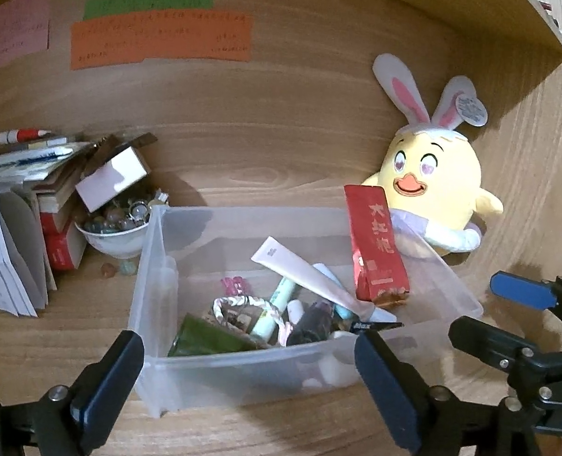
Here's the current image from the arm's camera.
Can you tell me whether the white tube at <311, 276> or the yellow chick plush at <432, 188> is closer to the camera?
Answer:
the white tube
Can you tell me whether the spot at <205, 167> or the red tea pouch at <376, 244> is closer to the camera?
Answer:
the red tea pouch at <376, 244>
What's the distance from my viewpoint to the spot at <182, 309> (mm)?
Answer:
243 mm
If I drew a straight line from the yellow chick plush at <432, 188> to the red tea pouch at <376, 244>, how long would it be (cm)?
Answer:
10.6 cm
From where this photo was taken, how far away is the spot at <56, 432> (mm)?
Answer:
40 mm
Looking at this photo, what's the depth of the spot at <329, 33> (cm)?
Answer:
30.1 cm
